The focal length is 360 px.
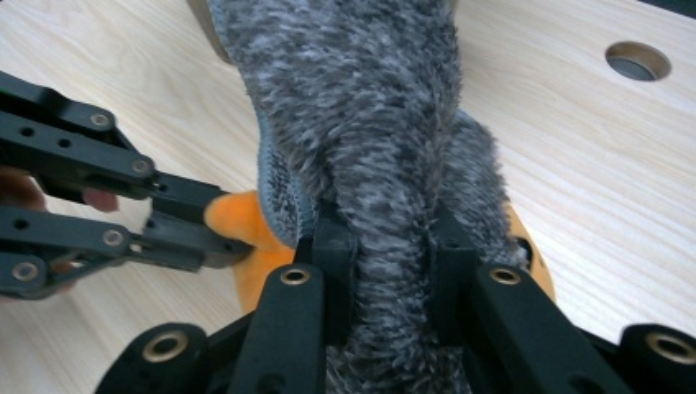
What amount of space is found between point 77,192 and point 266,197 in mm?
103

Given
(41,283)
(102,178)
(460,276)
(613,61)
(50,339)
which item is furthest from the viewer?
(613,61)

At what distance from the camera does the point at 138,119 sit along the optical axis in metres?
0.289

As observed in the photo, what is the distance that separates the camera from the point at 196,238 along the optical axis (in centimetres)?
13.9

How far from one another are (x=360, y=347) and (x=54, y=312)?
8.99 inches

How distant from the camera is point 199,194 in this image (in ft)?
0.461

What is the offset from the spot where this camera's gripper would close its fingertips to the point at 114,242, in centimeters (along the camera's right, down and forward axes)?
(-8.6, 0.8, 0.5)

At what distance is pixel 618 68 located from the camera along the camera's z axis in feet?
0.981

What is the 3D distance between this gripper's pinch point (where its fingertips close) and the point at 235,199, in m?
0.044

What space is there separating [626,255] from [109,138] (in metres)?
0.279

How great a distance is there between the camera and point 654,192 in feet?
0.775

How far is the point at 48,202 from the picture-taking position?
0.814 feet

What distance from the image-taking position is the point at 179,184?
0.464 feet

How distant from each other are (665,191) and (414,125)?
0.253 m

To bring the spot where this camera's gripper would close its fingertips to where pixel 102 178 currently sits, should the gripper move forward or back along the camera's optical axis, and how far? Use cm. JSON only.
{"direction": "forward", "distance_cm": 2.4}

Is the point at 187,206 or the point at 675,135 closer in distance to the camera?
the point at 187,206

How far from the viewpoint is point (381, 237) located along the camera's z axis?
7.8 cm

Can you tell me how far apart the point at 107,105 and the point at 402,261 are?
320mm

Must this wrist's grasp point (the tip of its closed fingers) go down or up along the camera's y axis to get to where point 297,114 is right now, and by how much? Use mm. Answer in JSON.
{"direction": "up", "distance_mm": 25}

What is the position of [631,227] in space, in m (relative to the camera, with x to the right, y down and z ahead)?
(0.180, 0.019, 0.225)

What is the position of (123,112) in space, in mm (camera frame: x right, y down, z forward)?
(-185, -70, 293)

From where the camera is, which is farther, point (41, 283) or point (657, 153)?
point (657, 153)

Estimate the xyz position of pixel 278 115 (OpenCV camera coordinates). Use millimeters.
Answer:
(-16, -19, 82)

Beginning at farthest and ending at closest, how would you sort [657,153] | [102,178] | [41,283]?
1. [657,153]
2. [102,178]
3. [41,283]

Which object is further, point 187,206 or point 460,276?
point 187,206

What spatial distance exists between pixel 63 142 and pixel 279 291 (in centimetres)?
11.1

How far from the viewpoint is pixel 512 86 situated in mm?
288
